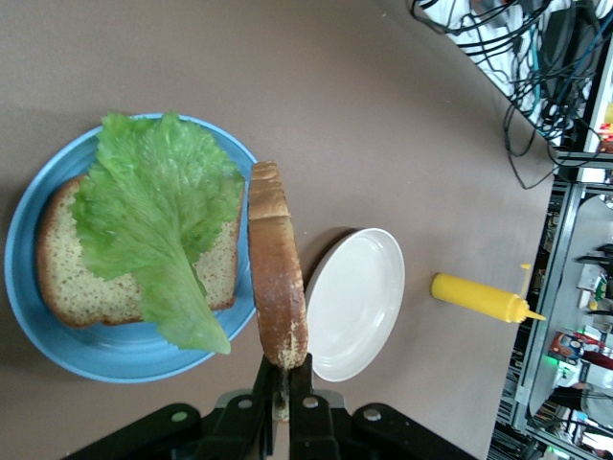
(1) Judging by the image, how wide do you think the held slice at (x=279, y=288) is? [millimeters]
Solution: 17 millimeters
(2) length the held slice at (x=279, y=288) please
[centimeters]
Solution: 8.9 centimeters
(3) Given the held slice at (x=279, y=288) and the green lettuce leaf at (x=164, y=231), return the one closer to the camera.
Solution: The held slice
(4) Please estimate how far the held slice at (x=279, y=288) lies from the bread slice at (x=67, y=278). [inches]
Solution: 7.1 inches
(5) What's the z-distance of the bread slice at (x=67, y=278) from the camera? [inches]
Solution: 9.2 inches
